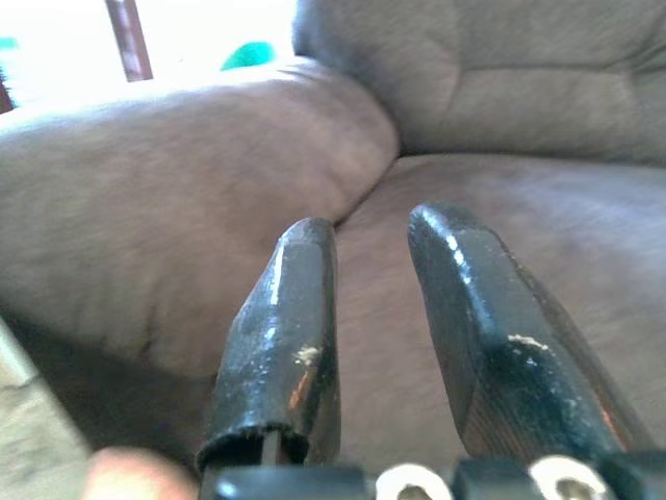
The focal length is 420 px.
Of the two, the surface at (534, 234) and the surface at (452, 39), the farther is the surface at (452, 39).
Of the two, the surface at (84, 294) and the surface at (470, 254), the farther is the surface at (84, 294).
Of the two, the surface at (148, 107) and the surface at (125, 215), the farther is the surface at (148, 107).
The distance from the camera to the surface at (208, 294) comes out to 0.26 metres.
